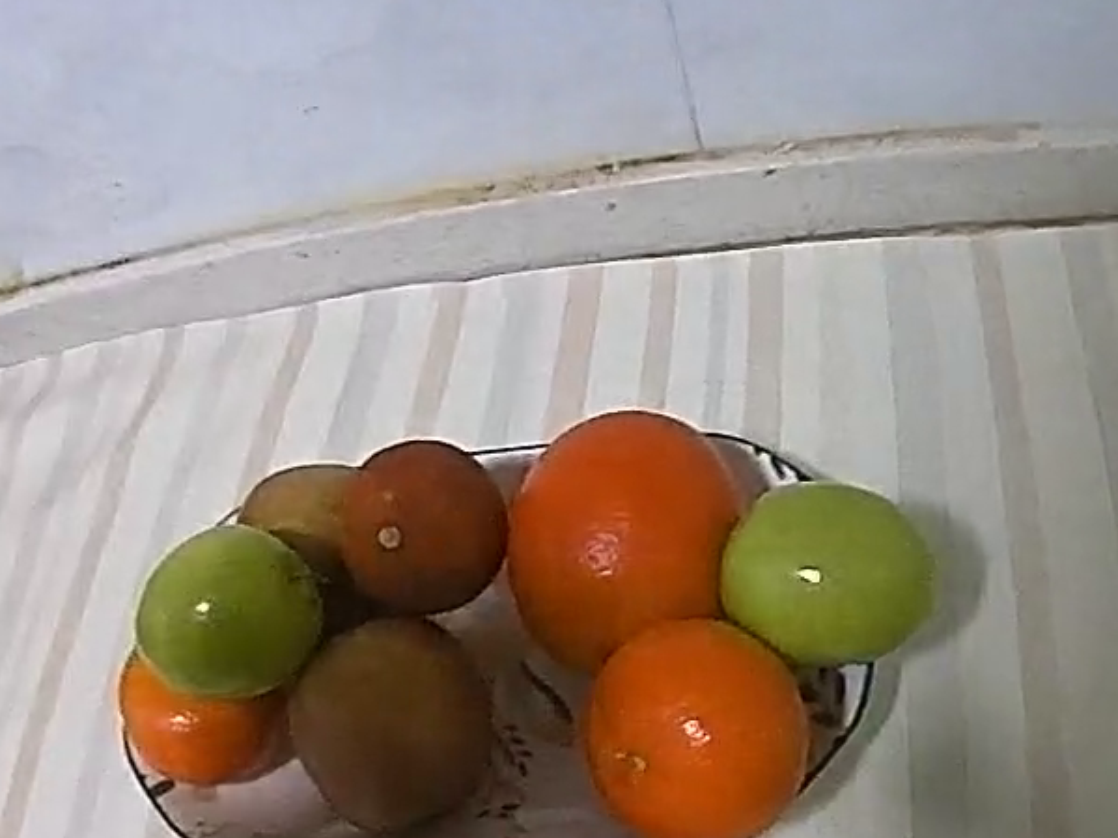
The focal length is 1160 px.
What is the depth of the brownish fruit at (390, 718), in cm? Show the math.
Physical size ≈ 6.2 cm
Edges: (343, 636), (444, 812)
Apparent size = √((444 - 343)² + (812 - 636)²) = 203 px
Depth = focal length · physical size / apparent size = 1160 · 6.2 / 203 = 35.4 cm
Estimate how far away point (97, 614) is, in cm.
45.3
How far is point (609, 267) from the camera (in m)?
0.509
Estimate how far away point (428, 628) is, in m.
0.352
